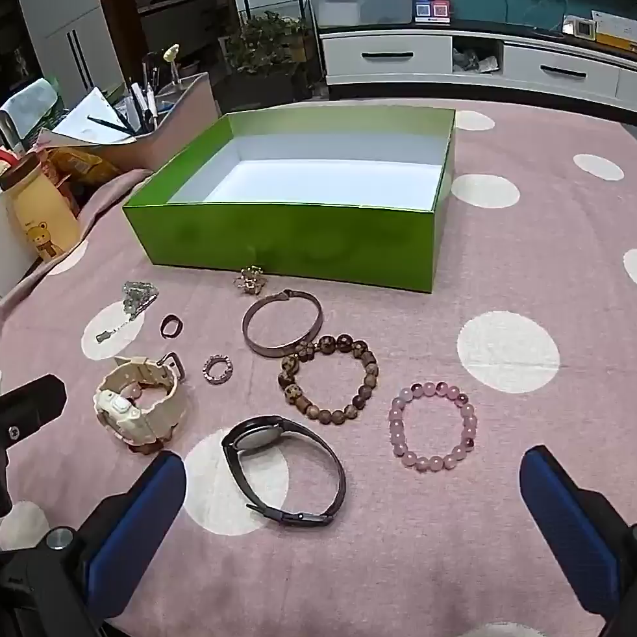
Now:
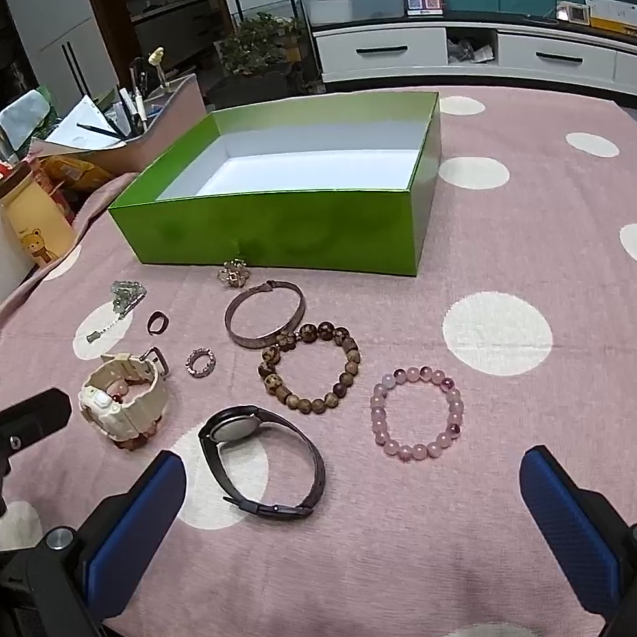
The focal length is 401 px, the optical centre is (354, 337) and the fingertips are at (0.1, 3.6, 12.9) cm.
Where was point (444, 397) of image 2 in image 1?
[459, 412]
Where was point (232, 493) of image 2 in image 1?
[254, 500]
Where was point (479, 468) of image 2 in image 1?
[491, 479]
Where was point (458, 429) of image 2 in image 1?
[471, 443]
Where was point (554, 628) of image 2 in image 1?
[557, 628]
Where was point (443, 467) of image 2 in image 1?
[458, 478]
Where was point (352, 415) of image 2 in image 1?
[371, 426]
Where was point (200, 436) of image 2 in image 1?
[224, 444]
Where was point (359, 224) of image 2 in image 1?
[378, 239]
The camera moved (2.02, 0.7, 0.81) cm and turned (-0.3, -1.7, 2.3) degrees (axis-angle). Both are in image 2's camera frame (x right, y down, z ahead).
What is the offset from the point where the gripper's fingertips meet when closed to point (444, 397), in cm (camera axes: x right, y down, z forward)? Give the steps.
Match in image 1: (459, 412)
Lens distortion: small
Corrected for the turn = (459, 412) rotated by (0.3, 1.7, -2.3) degrees = (475, 406)
Disparity in x = 475 - 444 = 31 px
Pixels from centre = 475 - 354 = 121 px
Depth = (focal length * move right - pixels from centre * move ahead) / disparity = (401 * 2.02 - 121 * 0.81) / 31 = (810.02 - 98.01) / 31 = 712.01 / 31 = 23.0 cm
Right of the camera ≈ 5.3 cm
Down from the camera ≈ 3.6 cm
From the fingertips = (right, down, depth) - fingertips = (5.3, 3.6, 23.0) - (0.1, 3.6, 12.9) = (5.2, 0.0, 10.1) cm
Between the fingers? no
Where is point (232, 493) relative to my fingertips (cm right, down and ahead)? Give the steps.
Match in image 1: (254, 500)
Lens distortion: too large to triangulate
Estimated depth ≈ 19.5 cm
Right of the camera ≈ -6.5 cm
Down from the camera ≈ 8.3 cm
From the fingertips = (right, down, depth) - fingertips = (-6.5, 8.3, 19.5) - (0.1, 3.6, 12.9) = (-6.6, 4.7, 6.6) cm
Between the fingers? no
